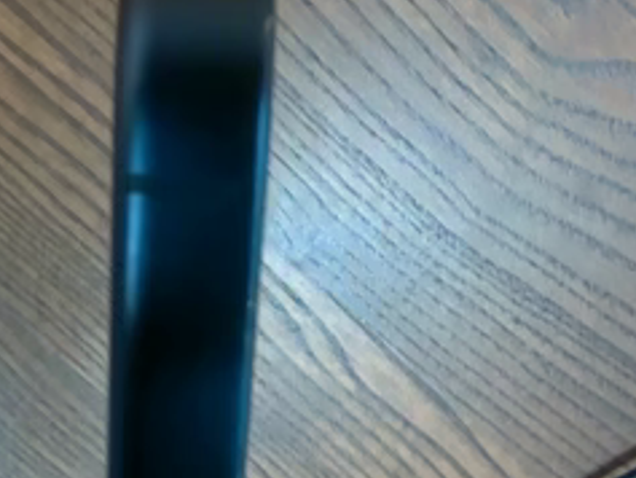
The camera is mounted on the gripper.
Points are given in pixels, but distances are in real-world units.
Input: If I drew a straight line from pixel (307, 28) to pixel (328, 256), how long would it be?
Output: Best guess: 6.9 cm.
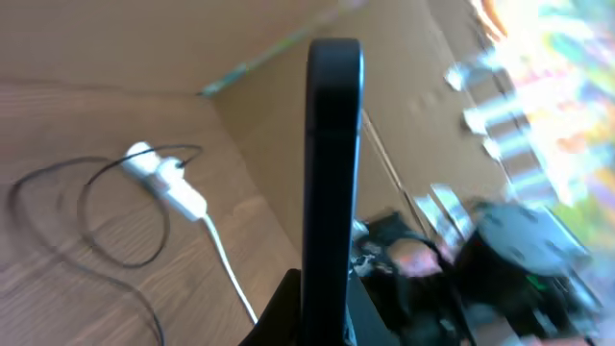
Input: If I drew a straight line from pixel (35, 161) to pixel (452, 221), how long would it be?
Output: Best guess: 106.4 cm.
